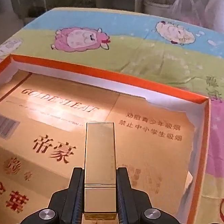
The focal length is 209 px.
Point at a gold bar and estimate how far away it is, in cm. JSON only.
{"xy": [99, 159], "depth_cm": 12.0}
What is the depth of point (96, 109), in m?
0.257
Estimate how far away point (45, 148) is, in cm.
22.1
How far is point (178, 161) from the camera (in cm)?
20.3
